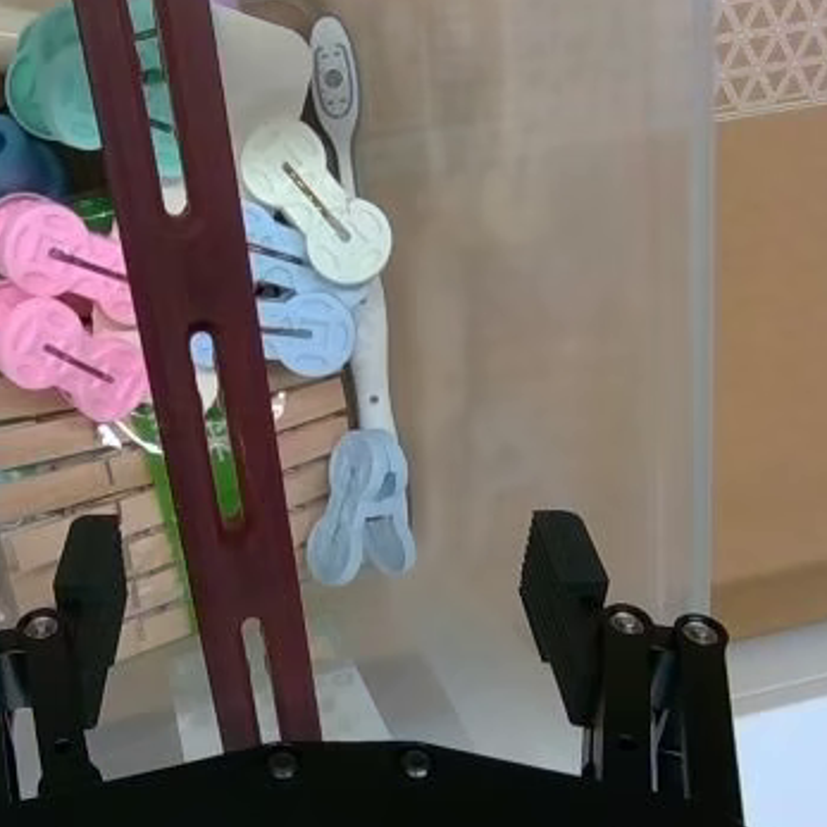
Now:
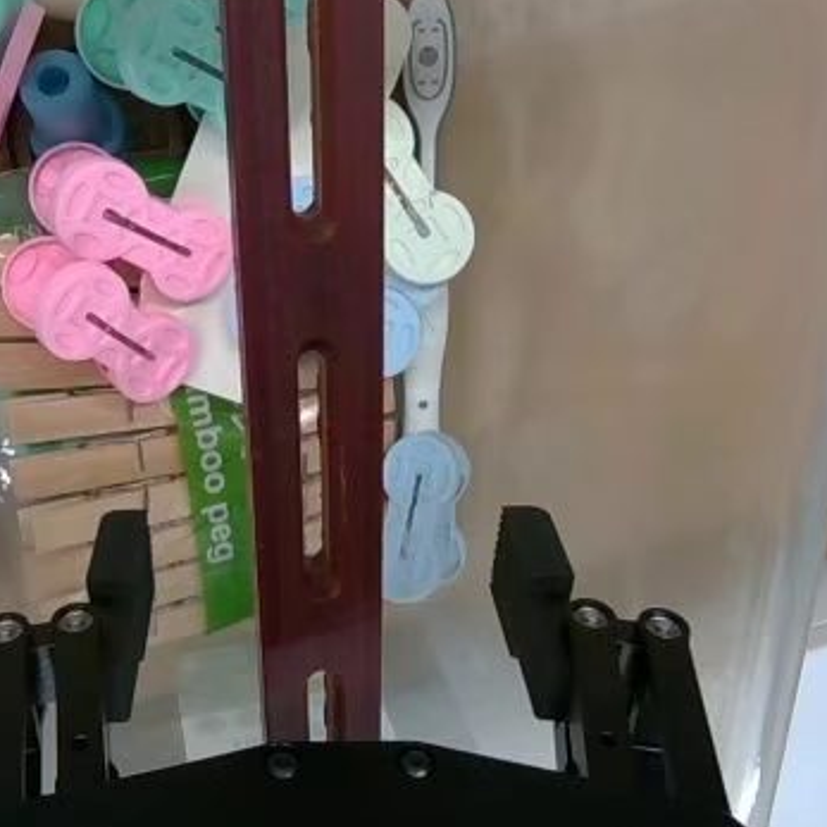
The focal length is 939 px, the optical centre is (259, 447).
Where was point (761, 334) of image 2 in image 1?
[737, 422]
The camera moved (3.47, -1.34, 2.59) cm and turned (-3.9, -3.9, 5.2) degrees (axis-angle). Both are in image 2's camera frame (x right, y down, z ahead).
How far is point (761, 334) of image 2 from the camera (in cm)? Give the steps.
In image 1: (737, 422)
Lens distortion: small
With the camera's turn undone = (737, 422) rotated by (3.9, 3.9, -5.2) degrees = (816, 307)
Shift in x = 816 − 761 = 55 px
Pixels from centre = 816 − 259 = 557 px
Depth = (focal length × move right − pixels from centre × move ahead) ÷ shift = (939 × 3.47 − 557 × 2.59) ÷ 55 = (3258.33 − 1442.63) ÷ 55 = 1815.7 ÷ 55 = 33.0 cm
